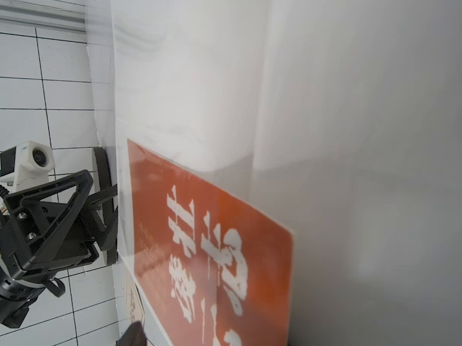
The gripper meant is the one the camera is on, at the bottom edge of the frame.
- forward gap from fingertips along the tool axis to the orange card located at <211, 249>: 1.1 cm
